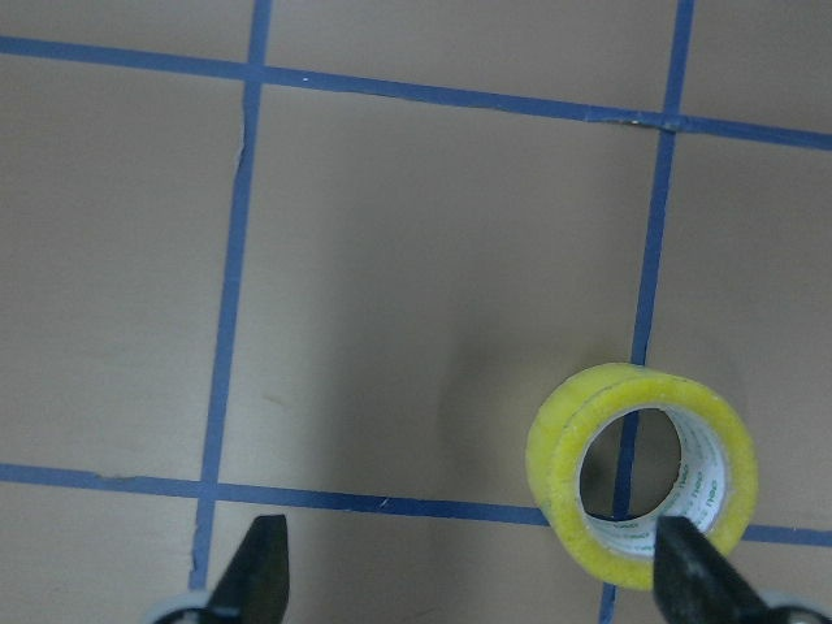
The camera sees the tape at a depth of 32.5cm.
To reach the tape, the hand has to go right.
